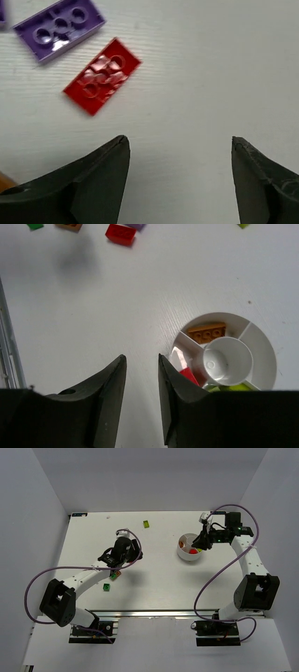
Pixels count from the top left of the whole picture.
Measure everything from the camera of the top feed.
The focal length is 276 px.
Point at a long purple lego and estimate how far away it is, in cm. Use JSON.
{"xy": [58, 25], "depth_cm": 21.9}
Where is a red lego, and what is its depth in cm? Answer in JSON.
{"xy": [101, 76], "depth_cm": 23.1}
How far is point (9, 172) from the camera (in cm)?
22.4
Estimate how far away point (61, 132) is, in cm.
23.9
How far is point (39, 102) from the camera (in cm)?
23.2
